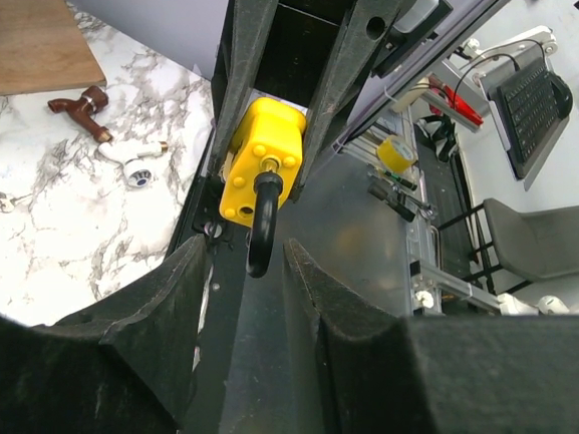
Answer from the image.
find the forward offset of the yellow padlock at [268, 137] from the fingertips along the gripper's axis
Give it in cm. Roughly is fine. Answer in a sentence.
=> Along the gripper's pointing direction, the yellow padlock at [268, 137] lies ahead of the fingertips by 3 centimeters.
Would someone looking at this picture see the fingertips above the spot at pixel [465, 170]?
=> No.
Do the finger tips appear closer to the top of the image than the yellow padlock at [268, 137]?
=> No.
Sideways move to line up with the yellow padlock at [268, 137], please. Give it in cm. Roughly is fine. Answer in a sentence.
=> Taken left-right from the claw, the yellow padlock at [268, 137] is located 1 centimeter right.
